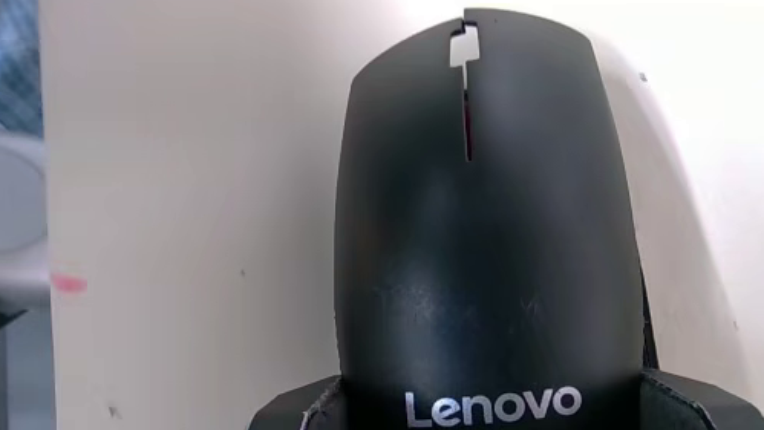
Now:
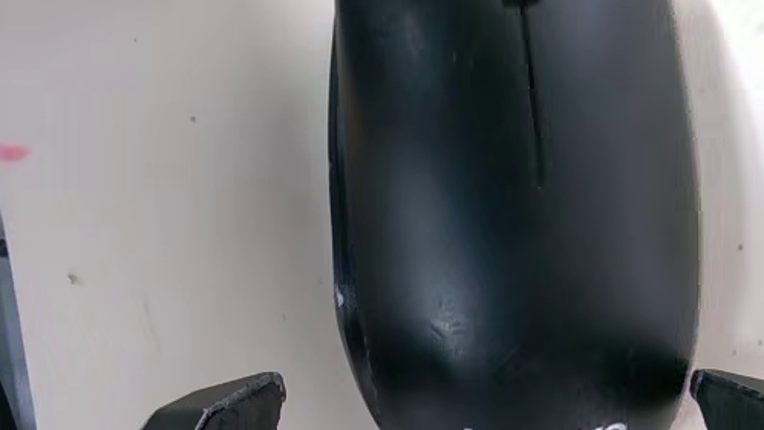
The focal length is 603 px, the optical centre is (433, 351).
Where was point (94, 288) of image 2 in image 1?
[132, 420]
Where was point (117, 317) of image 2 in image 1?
out of view
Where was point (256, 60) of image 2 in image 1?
[309, 217]
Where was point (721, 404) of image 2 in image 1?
on the gripper
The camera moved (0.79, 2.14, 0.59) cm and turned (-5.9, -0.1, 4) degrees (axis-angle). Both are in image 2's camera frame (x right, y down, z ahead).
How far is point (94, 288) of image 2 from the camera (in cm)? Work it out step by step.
Match in image 1: (132, 420)
Lens distortion: small
Corrected for the turn = (132, 420) rotated by (5.9, 0.1, -4) degrees = (139, 378)
Parallax in y = 378 − 288 = 90 px
Pixels from centre = 378 − 351 = 27 px
Depth = (focal length × move down − pixels from centre × move ahead) / parallax = (603 × 2.14 − 27 × 0.59) / 90 = (1290.42 − 15.93) / 90 = 1274.49 / 90 = 14.2 cm
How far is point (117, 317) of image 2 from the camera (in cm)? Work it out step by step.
Match in image 1: out of view, so can't triangulate
Estimated depth ≈ 13.7 cm
